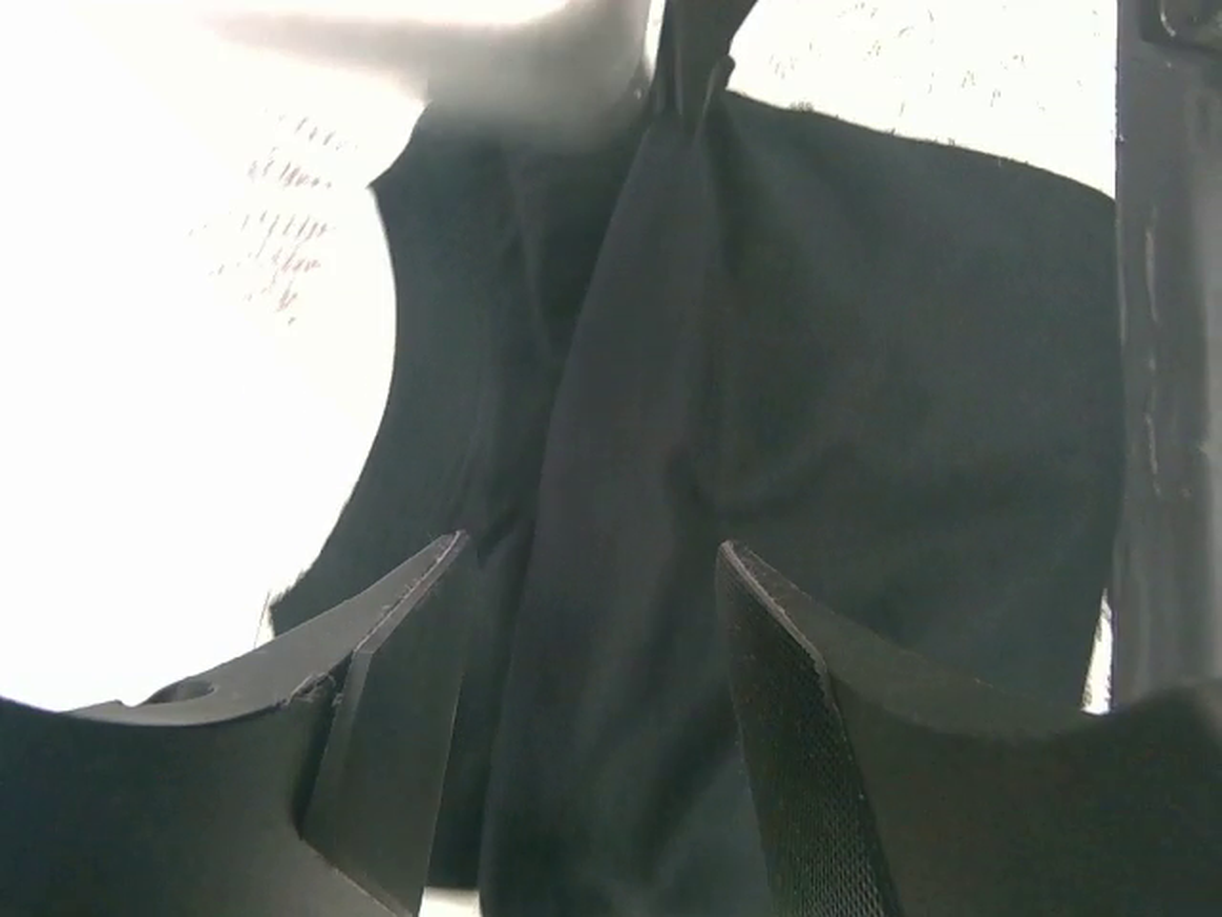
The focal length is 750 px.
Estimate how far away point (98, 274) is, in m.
0.207
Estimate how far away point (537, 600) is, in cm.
21.9
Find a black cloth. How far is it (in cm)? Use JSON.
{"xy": [812, 339], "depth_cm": 21.3}
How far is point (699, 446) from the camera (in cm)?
21.3
